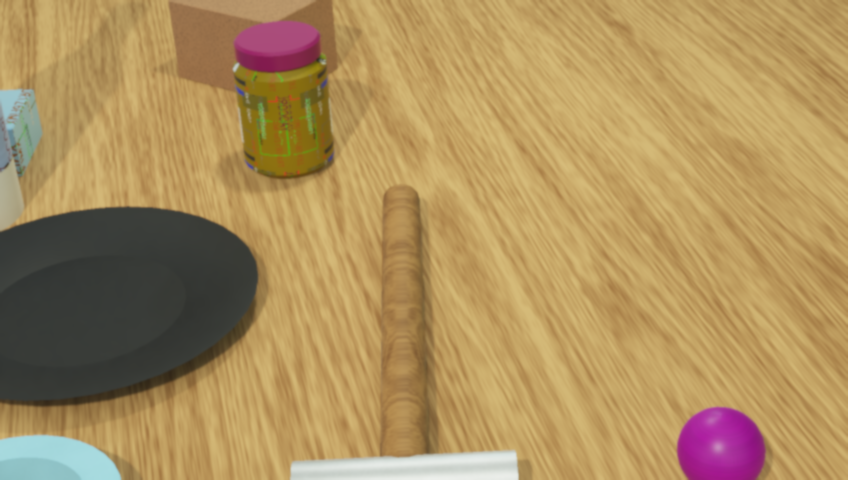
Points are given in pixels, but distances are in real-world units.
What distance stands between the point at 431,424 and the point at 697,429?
0.486ft

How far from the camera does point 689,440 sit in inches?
26.51

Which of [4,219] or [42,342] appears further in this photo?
[4,219]

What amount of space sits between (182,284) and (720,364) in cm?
33.3

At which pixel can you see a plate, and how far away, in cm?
[114, 298], 86.2 cm

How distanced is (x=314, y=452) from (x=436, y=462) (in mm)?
82

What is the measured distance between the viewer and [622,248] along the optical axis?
0.892m

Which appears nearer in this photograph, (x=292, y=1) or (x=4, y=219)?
(x=4, y=219)

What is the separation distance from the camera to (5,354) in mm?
815

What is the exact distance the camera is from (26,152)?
1030 mm

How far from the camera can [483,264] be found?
883 mm

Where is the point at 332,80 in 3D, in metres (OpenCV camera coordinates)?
(-0.075, -0.130, 1.139)

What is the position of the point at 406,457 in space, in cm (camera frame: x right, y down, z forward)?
(-0.9, 10.7, 68.4)

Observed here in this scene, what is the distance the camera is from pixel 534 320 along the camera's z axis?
827 millimetres

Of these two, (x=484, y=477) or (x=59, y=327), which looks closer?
(x=484, y=477)

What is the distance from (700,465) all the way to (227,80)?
1.947 feet

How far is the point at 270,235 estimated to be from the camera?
36.52 inches

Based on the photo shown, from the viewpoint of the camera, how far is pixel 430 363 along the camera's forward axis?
0.794m
